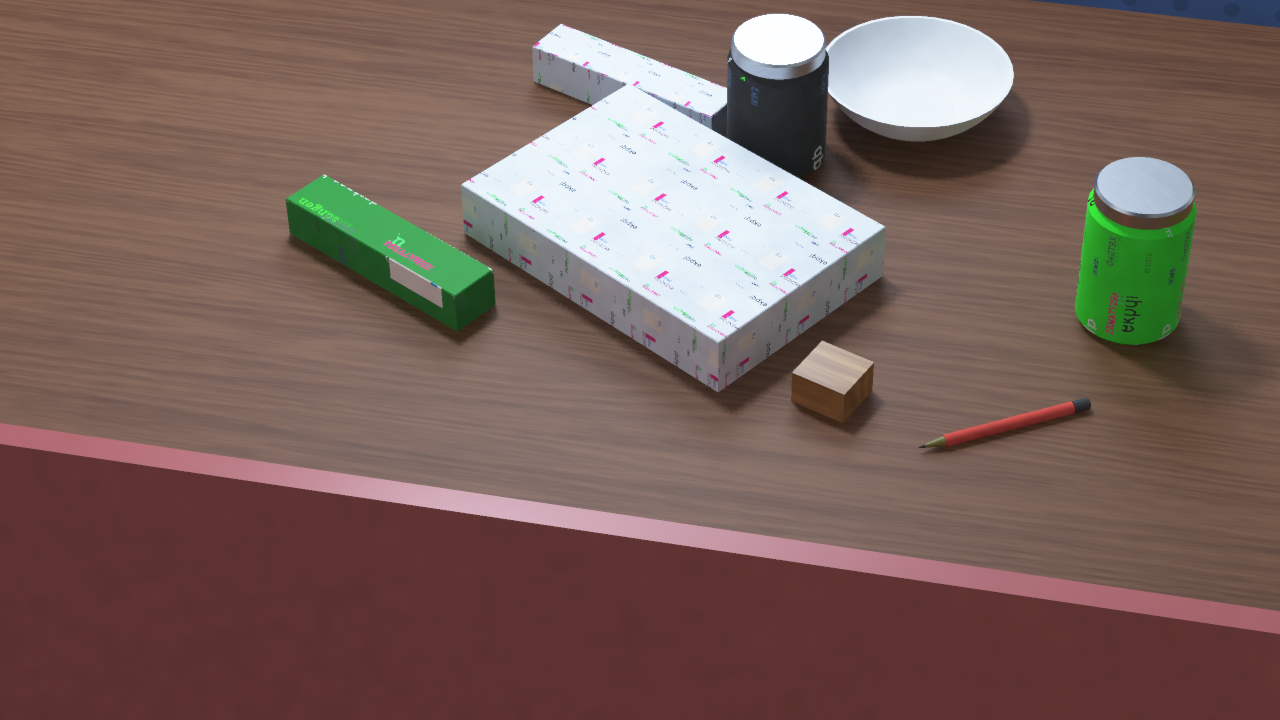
Q1. Tell me the distance from the camera to the jar seen at (779, 91).
A: 3.12 m B: 2.16 m
A1. B

Q2. Pick the nearer of the pen seen at (1010, 423) and the box seen at (618, 67).
A: the pen B: the box
A2. A

Q3. Need depth of the spot at (555, 191) from the camera.
A: 0.99 m B: 0.46 m C: 0.21 m D: 2.14 m
A3. D

